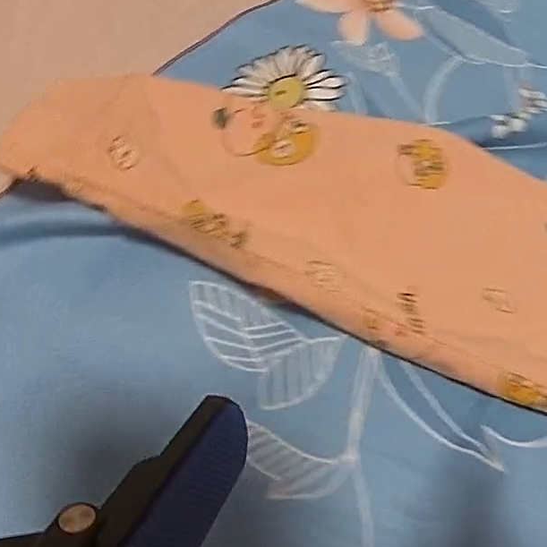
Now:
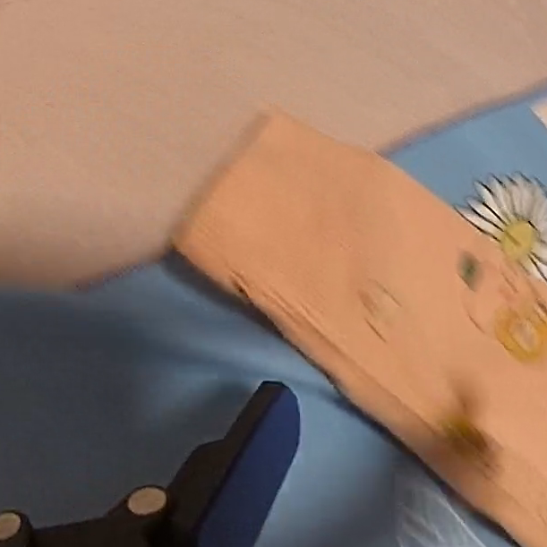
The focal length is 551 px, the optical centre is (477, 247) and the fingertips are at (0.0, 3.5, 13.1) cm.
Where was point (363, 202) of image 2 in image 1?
[121, 104]
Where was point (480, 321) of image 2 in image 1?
[234, 148]
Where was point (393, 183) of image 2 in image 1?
[150, 87]
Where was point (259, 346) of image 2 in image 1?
[58, 209]
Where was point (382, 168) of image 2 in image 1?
[141, 81]
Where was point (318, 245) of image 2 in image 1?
[83, 135]
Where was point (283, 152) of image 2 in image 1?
[61, 97]
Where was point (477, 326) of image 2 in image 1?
[231, 152]
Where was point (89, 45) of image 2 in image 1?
out of view
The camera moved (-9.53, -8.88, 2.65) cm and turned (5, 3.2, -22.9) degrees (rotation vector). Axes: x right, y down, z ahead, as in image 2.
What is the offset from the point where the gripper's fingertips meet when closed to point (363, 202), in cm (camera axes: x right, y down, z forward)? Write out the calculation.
Same point in image 1: (121, 104)
Lens distortion: too large to triangulate
Estimated depth ≈ 16.9 cm
Right of the camera = (x - centre x) × depth / focal length = (363 - 477) × 16.9 / 551 = -3.5 cm
Down from the camera = (y - centre y) × depth / focal length = (202 - 247) × 16.9 / 551 = -1.4 cm
Offset = (right, down, depth) - fingertips = (-3.5, -1.4, 16.9) - (0.0, 3.5, 13.1) = (-3.5, -4.9, 3.8) cm
Would the fingertips close on that exact spot? no
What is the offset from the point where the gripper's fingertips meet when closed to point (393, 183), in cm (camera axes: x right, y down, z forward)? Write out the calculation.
Same point in image 1: (150, 87)
Lens distortion: too large to triangulate
Estimated depth ≈ 18.4 cm
Right of the camera = (x - centre x) × depth / focal length = (393 - 477) × 18.4 / 551 = -2.8 cm
Down from the camera = (y - centre y) × depth / focal length = (183 - 247) × 18.4 / 551 = -2.1 cm
Offset = (right, down, depth) - fingertips = (-2.8, -2.1, 18.4) - (0.0, 3.5, 13.1) = (-2.8, -5.6, 5.3) cm
Would the fingertips close on that exact spot? no
